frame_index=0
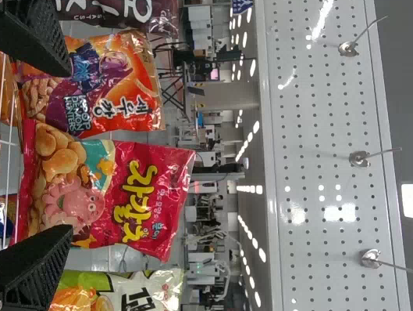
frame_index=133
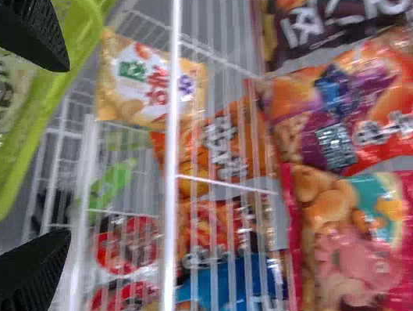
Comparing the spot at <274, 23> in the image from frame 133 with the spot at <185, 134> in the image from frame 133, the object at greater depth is the spot at <185, 134> in the image from frame 133.
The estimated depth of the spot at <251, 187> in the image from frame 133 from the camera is 53 cm.
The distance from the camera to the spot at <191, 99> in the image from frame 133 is 62 cm.
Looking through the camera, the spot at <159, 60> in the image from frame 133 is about 60 cm away.
